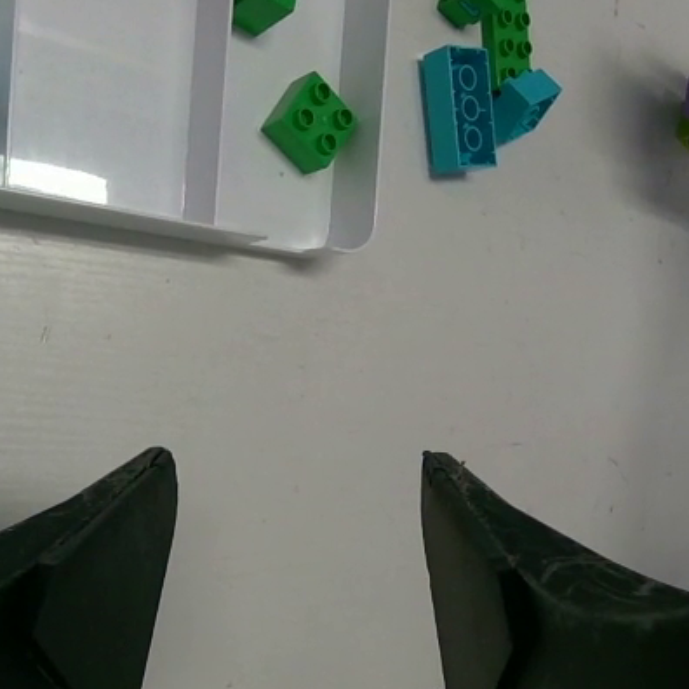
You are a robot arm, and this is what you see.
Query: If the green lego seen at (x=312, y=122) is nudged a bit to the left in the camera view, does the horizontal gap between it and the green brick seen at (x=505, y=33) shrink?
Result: No
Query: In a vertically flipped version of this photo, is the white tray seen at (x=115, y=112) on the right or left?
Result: Left
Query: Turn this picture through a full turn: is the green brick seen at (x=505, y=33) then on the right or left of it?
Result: Right
